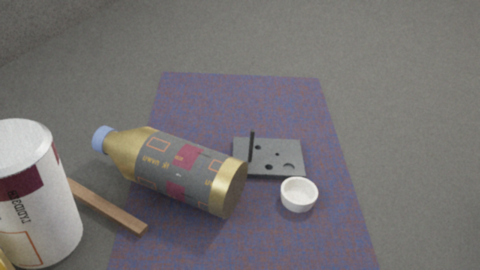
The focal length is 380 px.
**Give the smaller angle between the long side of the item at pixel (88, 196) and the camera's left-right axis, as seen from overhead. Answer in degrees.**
about 31°

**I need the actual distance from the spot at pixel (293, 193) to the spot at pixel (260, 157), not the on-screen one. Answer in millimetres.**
about 61 millimetres

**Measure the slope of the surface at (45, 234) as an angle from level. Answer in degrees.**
about 90°

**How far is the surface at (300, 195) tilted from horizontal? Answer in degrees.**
about 0°

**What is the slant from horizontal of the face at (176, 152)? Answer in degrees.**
about 12°

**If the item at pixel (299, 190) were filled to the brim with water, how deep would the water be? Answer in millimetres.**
about 12 millimetres

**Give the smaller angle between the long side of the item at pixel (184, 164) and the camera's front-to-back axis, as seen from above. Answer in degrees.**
about 68°

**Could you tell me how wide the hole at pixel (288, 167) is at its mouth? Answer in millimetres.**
about 13 millimetres

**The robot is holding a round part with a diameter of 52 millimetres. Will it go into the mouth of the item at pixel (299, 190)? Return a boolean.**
false

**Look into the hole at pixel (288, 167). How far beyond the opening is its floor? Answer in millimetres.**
about 3 millimetres

